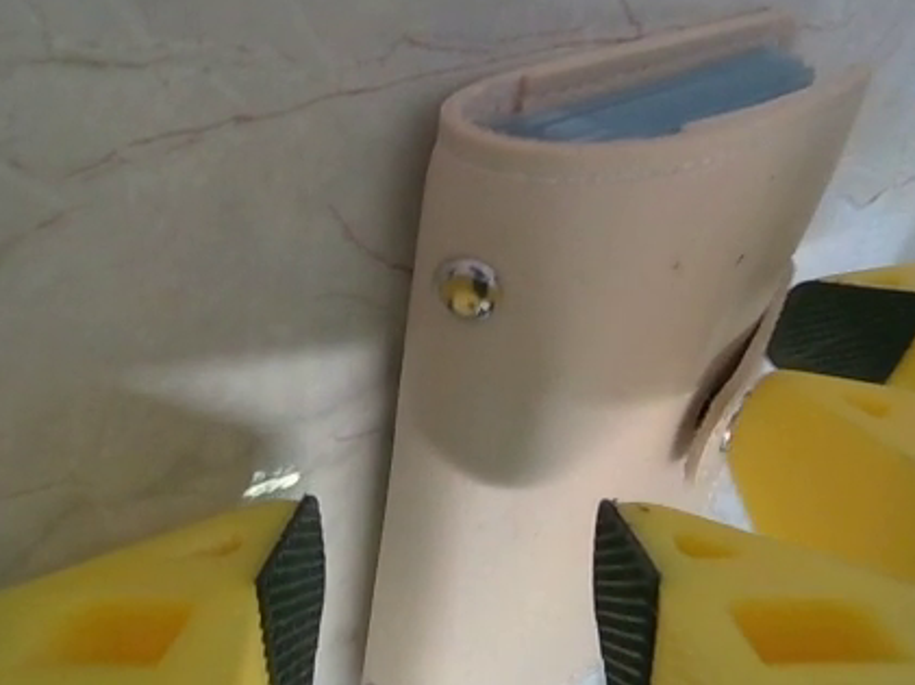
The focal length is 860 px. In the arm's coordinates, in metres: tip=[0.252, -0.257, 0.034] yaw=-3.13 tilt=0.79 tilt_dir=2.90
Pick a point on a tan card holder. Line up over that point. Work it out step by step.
Tan card holder: at (598, 283)
Where the gripper would land: (421, 510)
Error right in the picture ≈ 0.017 m
Error up in the picture ≈ 0.029 m
Picture right, in the arm's axes = (cos(yaw), sin(yaw)) = (cos(-3.13), sin(-3.13)) = (-1.000, -0.012)
Picture up, in the arm's axes = (-sin(yaw), cos(yaw)) = (0.012, -1.000)
Move = error right × picture right + error up × picture up = 0.017 × (-1.000, -0.012) + 0.029 × (0.012, -1.000) = (-0.017, -0.029) m
New position = tip + move = (0.252, -0.257) + (-0.017, -0.029) = (0.235, -0.286) m
Length of the move = √((-0.017)² + (-0.029)²) = 0.034 m
Already lined up (within 0.02 m)? 0.034 ≥ 0.02, so no
